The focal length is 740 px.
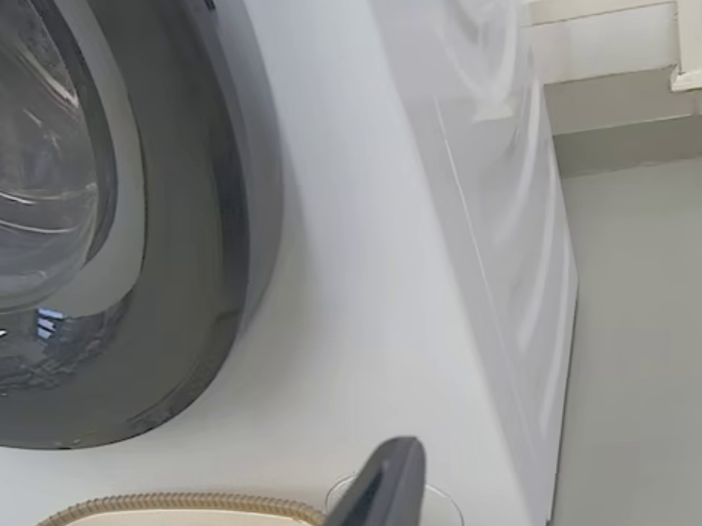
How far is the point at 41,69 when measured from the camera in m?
0.49

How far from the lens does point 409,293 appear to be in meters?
0.45

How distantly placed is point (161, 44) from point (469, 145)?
200mm

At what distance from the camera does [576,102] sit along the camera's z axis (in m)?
1.19

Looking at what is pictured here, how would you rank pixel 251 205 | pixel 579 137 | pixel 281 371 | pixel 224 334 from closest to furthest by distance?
pixel 251 205 < pixel 224 334 < pixel 281 371 < pixel 579 137

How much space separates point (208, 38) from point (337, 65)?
61mm

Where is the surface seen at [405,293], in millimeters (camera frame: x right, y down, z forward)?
(32, 18, 448)

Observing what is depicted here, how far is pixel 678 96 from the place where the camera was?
3.602ft

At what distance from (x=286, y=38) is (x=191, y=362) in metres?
0.20

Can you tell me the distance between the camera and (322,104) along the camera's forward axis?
401 millimetres

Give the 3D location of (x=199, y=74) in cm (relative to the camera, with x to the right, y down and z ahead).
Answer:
(-6.3, -8.1, 36.2)

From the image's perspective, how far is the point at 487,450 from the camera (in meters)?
0.50

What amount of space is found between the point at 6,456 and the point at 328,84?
0.43 metres

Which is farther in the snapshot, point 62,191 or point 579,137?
point 579,137

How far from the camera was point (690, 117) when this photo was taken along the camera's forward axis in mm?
1034

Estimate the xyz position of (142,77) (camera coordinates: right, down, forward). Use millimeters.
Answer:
(-89, -82, 377)

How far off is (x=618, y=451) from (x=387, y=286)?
12.85 inches

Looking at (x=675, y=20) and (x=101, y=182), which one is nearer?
(x=101, y=182)

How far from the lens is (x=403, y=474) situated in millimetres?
93

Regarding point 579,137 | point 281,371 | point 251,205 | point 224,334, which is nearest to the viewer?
point 251,205

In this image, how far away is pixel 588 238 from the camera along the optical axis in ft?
3.20

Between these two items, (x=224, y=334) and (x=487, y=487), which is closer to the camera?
(x=224, y=334)

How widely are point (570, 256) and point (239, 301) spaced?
501 mm
